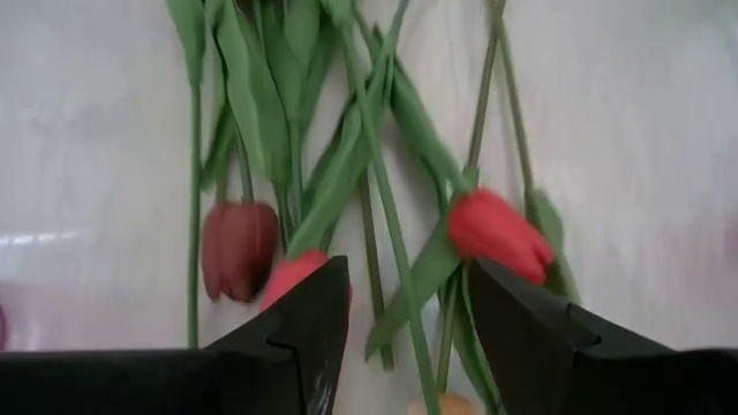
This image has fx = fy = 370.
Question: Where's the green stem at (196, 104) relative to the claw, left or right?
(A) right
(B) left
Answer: B

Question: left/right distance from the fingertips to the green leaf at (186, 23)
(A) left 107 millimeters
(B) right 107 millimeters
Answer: A

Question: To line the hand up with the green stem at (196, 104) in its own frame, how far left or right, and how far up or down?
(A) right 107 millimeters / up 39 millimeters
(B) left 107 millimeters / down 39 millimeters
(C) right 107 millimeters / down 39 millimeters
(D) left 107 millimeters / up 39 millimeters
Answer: D

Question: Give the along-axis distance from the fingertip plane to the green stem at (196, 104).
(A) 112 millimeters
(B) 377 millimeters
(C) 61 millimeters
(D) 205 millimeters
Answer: A

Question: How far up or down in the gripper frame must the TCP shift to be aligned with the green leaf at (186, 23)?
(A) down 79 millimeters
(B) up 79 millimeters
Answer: B

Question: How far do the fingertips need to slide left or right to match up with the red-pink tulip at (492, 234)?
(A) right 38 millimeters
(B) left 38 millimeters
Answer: A

